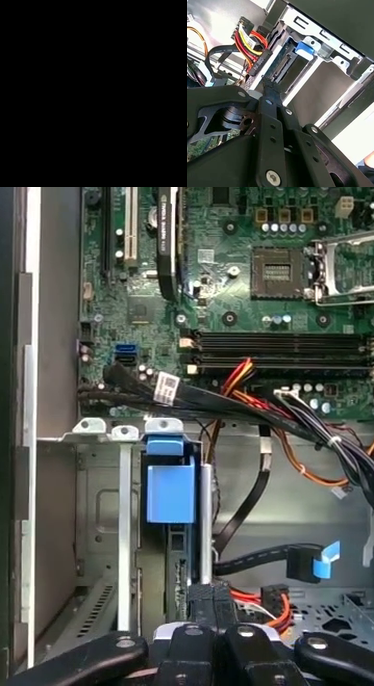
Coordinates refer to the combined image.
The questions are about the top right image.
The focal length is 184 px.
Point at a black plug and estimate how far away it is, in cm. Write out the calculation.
Pixel: (259, 61)
Edges: (250, 75), (269, 50)
Apparent span = sqrt((269 - 250)^2 + (75 - 50)^2) = 31 px
True span: about 2.5 cm
Distance = focal length * true span / apparent span = 184 * 2.5 / 31 = 14.8 cm
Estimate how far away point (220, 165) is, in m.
0.067
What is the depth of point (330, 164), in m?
0.102
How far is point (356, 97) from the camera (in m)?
0.173
